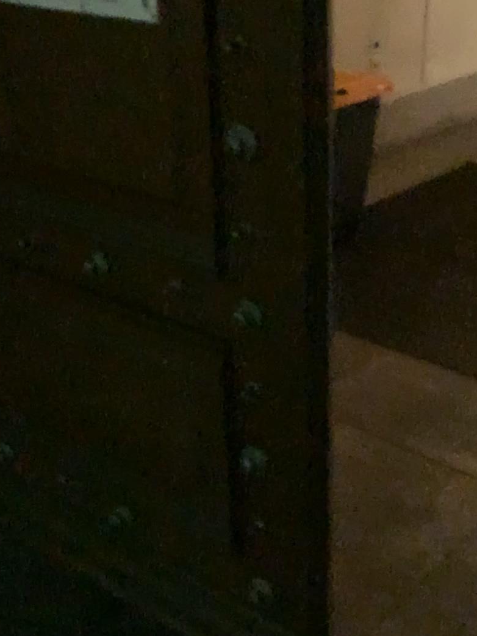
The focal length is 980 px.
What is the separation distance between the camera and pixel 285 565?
1.83m

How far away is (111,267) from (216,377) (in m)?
0.30

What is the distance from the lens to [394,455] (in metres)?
2.63

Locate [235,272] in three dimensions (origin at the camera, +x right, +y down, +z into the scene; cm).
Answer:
(-1, -8, 168)

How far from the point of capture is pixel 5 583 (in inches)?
87.3

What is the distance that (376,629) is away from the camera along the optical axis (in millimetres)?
2056

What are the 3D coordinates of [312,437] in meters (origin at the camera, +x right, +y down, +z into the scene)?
(0.12, 0.20, 1.66)

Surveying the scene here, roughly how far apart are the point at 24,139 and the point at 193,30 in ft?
1.75

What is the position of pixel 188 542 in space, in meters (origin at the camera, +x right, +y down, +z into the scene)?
(-0.10, 0.46, 2.05)

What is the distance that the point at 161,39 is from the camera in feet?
5.30

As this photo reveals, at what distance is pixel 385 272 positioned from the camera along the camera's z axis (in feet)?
12.4

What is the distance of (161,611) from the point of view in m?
2.07

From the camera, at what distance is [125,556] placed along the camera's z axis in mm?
2171

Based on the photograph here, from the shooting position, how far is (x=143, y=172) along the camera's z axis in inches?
69.1
